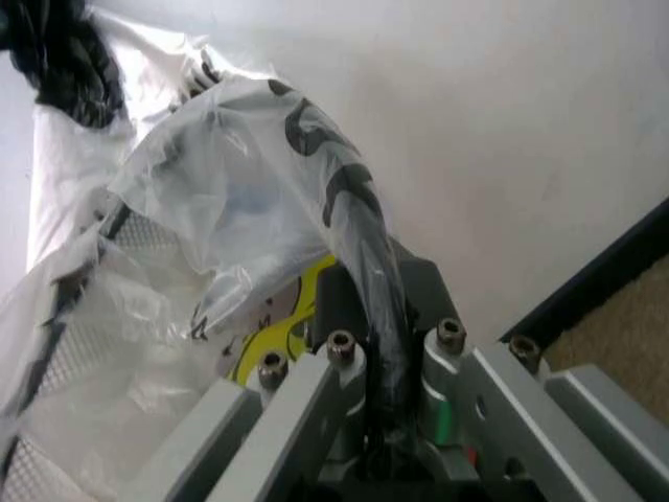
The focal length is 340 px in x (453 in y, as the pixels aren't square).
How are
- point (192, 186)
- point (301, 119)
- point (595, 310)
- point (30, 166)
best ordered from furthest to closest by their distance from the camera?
point (595, 310) → point (30, 166) → point (192, 186) → point (301, 119)

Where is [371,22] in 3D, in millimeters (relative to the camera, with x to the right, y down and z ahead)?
(41, -175, 342)

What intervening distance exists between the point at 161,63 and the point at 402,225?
0.281m

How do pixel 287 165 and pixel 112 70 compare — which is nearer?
pixel 287 165

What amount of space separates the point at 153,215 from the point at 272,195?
0.071 m

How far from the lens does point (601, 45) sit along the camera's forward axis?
35.5 centimetres

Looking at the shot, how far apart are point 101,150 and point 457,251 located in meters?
0.404

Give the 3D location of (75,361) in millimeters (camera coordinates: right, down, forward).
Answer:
(-130, 41, 172)

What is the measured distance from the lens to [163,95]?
0.329m

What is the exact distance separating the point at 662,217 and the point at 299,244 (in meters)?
0.494

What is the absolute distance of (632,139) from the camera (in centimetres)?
38.6

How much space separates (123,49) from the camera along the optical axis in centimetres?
31.7

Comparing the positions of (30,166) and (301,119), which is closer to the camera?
(301,119)

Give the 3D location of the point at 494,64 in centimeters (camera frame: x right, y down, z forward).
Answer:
(17.4, -15.0, 35.8)

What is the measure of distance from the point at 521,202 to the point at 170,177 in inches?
15.30

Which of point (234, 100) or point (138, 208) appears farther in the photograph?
point (138, 208)

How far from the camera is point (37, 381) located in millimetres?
163

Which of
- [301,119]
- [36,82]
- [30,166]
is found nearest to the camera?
[301,119]

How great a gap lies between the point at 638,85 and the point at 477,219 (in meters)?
0.197

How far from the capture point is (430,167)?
388mm

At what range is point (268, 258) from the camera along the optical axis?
15.5cm

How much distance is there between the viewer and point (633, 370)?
1.257ft

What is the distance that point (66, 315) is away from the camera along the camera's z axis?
6.90 inches
